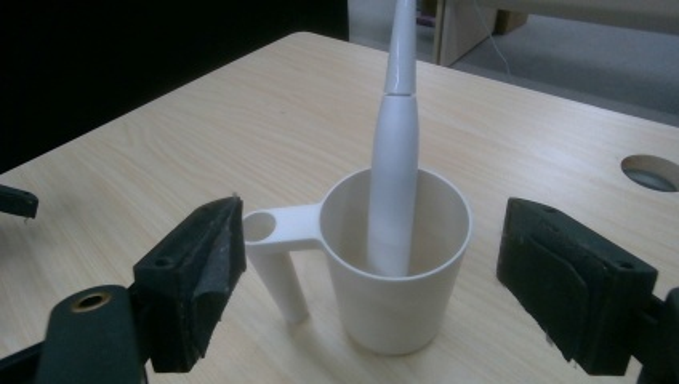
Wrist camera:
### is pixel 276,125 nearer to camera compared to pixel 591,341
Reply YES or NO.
NO

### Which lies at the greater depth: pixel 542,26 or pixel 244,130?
pixel 542,26

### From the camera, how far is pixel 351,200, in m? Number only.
0.200

